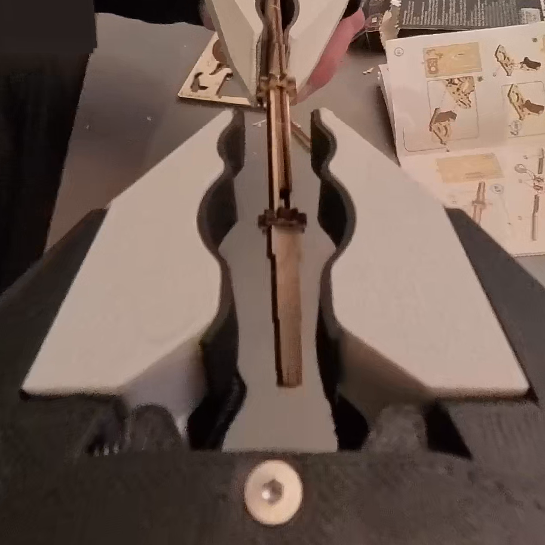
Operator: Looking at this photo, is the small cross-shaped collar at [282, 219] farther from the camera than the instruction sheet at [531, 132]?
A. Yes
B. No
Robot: B
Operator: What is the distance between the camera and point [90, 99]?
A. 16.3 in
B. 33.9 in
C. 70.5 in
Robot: A
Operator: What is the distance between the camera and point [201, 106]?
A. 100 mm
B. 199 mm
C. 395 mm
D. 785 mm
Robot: C
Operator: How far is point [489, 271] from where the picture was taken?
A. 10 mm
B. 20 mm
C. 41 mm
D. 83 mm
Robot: D
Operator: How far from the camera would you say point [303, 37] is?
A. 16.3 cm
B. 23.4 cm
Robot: A
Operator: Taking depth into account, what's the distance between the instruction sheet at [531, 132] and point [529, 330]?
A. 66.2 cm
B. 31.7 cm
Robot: B
